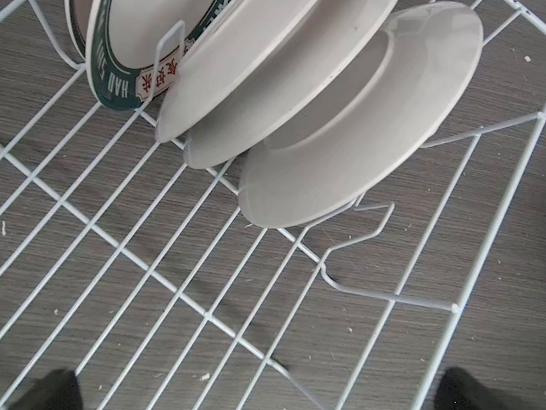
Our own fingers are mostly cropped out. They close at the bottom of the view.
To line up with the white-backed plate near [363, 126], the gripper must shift right.
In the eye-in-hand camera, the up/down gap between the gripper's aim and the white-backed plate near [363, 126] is 2.7 cm up.
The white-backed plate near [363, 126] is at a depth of 18.8 cm.
